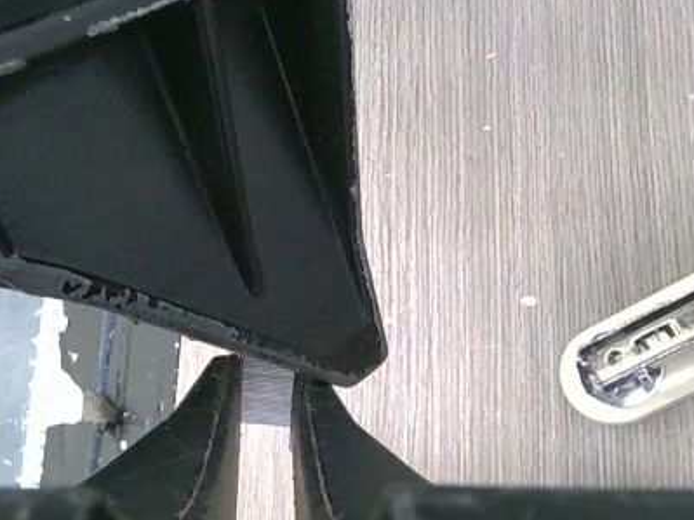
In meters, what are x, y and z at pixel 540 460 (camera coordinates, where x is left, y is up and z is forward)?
(-0.074, -0.077, 0.265)

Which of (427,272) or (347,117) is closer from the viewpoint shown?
(347,117)

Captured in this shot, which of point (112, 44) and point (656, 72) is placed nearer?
point (112, 44)

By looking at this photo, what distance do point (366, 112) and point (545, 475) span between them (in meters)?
0.19

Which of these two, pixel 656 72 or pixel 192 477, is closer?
pixel 192 477

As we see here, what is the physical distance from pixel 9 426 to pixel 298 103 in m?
0.40

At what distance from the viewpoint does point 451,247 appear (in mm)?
305

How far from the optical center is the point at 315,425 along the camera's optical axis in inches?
4.12

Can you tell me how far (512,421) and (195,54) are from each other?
0.22 metres

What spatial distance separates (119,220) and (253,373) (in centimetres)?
5.3

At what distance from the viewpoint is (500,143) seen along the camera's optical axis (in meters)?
0.31

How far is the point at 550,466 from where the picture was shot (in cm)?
26.2

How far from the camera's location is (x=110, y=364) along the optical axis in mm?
394

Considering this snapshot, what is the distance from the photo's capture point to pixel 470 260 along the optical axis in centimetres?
29.9

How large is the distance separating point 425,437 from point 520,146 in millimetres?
130

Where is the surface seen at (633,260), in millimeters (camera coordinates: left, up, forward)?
(-107, 0, 266)

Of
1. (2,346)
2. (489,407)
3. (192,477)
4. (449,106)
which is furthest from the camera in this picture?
(2,346)

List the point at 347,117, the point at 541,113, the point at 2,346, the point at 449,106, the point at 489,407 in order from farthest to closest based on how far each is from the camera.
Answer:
the point at 2,346, the point at 449,106, the point at 541,113, the point at 489,407, the point at 347,117

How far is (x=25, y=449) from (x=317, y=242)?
375 mm

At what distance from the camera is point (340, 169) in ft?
0.38

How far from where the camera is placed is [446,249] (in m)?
0.31

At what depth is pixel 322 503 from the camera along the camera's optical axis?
0.245ft

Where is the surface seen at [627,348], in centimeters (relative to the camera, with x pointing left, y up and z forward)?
(-9.6, -3.1, 24.4)
